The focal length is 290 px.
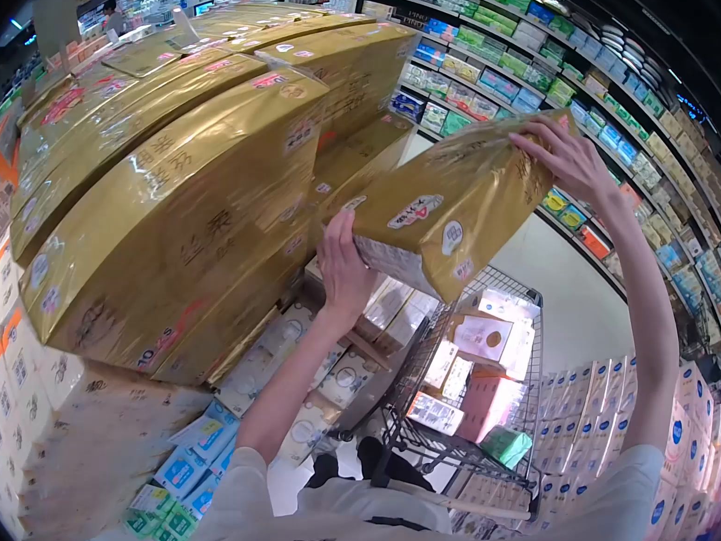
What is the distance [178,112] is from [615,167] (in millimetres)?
2869

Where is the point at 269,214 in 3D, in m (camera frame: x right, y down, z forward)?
(-0.132, -0.082, 0.396)

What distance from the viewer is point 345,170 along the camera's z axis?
60.0cm

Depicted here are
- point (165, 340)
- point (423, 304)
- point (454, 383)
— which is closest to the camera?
point (165, 340)

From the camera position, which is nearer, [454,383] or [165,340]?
[165,340]

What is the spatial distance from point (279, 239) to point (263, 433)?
1.051 feet

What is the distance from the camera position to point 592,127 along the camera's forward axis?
1.45m

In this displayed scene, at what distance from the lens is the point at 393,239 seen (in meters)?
0.29

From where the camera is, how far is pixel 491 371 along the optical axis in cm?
94.2

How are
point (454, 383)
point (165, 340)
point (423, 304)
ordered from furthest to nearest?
1. point (454, 383)
2. point (423, 304)
3. point (165, 340)

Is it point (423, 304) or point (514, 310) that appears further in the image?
point (514, 310)

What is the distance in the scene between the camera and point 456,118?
7.297 feet

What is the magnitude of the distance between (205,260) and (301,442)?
0.56 m

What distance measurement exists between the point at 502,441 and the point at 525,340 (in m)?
0.38

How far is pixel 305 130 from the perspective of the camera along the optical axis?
0.32 meters

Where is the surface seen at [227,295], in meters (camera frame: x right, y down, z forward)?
(-0.222, 0.040, 0.442)

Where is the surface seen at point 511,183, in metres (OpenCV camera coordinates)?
(0.177, -0.104, 0.292)

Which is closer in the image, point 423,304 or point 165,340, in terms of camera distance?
point 165,340

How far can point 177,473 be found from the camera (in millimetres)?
501

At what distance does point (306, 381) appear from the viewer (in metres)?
0.38

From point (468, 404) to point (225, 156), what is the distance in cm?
114.6

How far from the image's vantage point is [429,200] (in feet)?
0.98

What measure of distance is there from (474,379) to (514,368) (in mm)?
243
